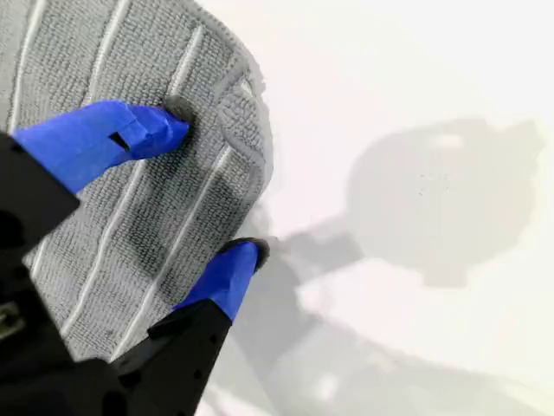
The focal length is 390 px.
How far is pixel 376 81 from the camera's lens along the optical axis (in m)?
0.13

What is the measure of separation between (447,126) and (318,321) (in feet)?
0.31

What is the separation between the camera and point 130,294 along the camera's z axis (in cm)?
19.0

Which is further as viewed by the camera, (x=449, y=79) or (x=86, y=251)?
(x=86, y=251)

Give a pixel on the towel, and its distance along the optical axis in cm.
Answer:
[105,217], 17.8 cm

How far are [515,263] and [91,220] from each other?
0.575 ft

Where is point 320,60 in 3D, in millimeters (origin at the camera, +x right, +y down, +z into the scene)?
(13, -49, 130)

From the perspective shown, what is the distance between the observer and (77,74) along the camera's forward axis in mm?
160

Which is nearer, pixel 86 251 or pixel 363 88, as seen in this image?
pixel 363 88

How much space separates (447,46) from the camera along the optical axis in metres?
0.12

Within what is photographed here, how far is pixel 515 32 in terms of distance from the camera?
11.4cm

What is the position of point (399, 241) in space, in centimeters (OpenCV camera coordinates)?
(4.5, 1.3, 14.6)

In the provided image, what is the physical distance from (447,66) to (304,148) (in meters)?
0.05

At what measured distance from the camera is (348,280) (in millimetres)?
157

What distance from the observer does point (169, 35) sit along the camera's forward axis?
0.15m

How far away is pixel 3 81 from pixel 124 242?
0.283 feet

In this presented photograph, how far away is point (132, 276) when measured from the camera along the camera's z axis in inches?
7.33

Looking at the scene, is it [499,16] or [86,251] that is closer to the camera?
[499,16]
